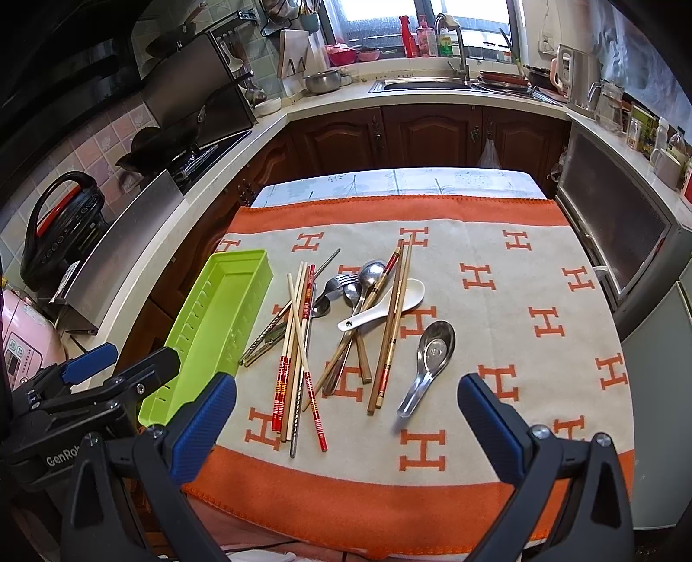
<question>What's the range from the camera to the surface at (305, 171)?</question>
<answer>Approximately 39.4 inches.</answer>
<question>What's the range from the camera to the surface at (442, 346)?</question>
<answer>Approximately 10.9 inches.</answer>
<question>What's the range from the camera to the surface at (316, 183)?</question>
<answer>Approximately 22.4 inches.</answer>
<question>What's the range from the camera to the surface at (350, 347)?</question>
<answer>Approximately 11.8 inches.</answer>
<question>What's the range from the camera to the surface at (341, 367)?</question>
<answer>Approximately 11.3 inches.</answer>
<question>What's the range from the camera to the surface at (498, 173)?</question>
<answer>Approximately 19.0 inches.</answer>
